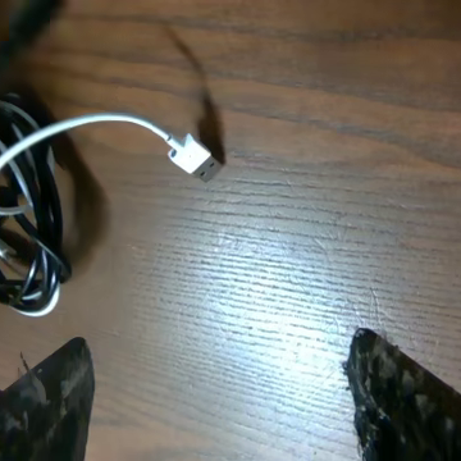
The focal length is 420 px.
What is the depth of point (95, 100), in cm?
20.7
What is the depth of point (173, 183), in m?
0.208
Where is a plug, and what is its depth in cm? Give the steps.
Position in the image: (192, 158)
Endpoints: (172, 140), (213, 175)
Size in pixels = √((213 − 172)² + (175 − 140)²) = 54 px
Real size ≈ 2.5 cm
Depth = focal length × real size / size in pixels = 420 × 2.5 / 54 = 19.4 cm
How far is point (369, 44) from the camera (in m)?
0.160
